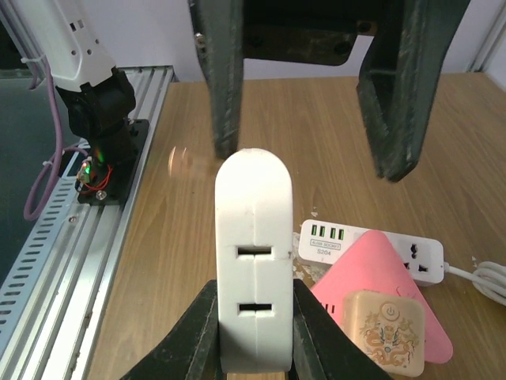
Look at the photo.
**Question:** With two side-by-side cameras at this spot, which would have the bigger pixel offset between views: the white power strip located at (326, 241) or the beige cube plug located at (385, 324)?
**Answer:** the beige cube plug

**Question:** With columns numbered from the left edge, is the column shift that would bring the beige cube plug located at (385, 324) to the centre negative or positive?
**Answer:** negative

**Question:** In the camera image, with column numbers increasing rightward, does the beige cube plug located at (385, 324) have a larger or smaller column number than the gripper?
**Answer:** larger

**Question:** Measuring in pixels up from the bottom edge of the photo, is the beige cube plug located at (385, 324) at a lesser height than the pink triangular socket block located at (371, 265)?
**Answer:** yes

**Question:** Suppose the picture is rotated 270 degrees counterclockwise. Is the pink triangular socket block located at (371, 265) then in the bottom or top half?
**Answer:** bottom

